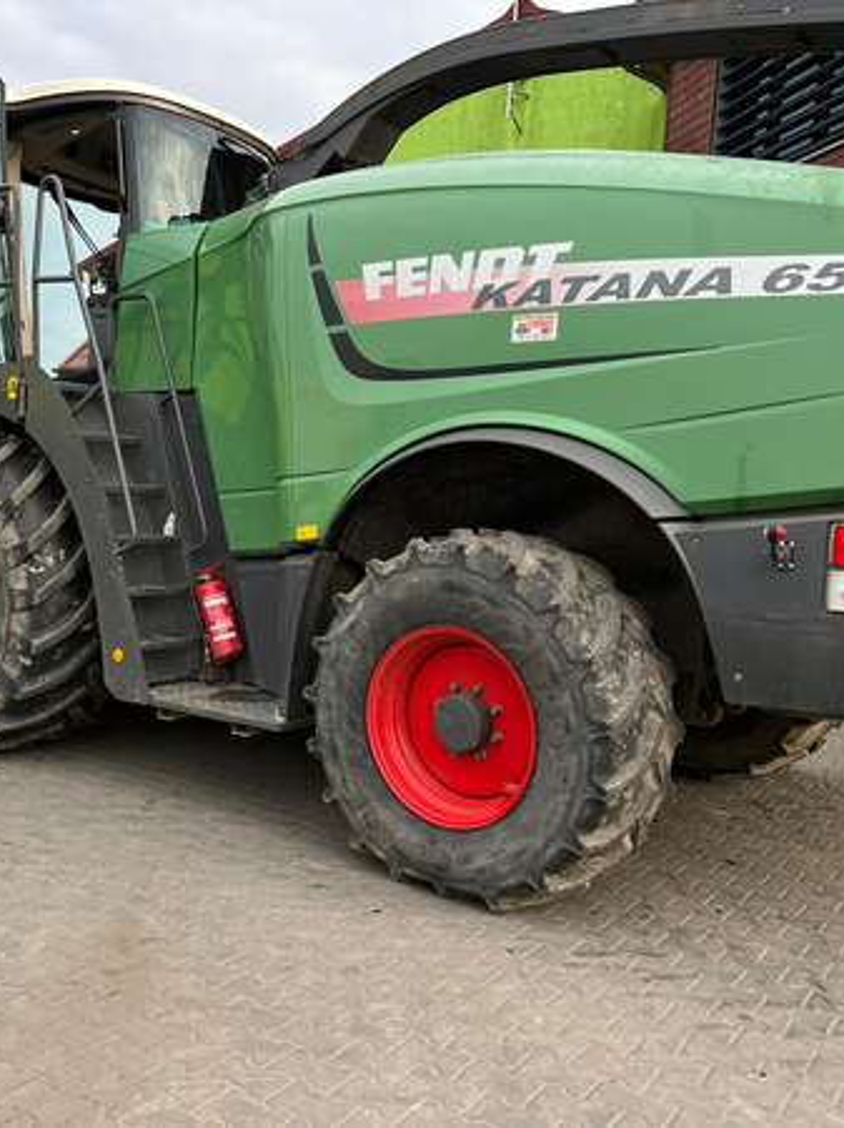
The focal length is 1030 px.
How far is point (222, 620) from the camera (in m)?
3.975
